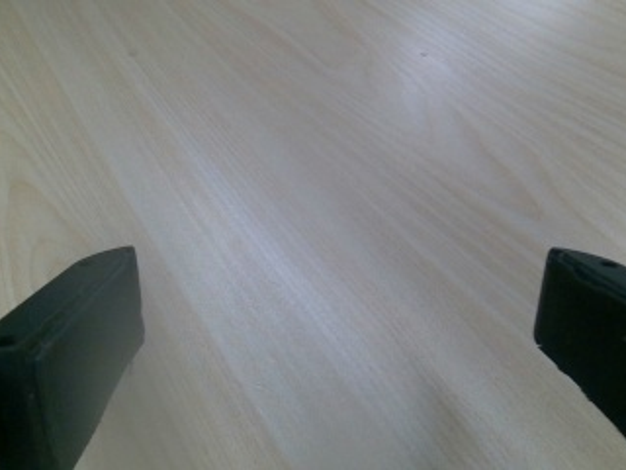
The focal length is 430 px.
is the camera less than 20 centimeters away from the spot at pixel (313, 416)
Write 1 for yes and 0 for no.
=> 1
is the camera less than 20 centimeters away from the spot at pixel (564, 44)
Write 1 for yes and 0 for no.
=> 0
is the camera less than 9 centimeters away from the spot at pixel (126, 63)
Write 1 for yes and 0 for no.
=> 0
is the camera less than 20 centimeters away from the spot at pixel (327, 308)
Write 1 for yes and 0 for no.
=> 1
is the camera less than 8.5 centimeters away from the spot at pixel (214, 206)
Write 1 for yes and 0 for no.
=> 0
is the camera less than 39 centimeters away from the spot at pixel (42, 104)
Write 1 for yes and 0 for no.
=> 1
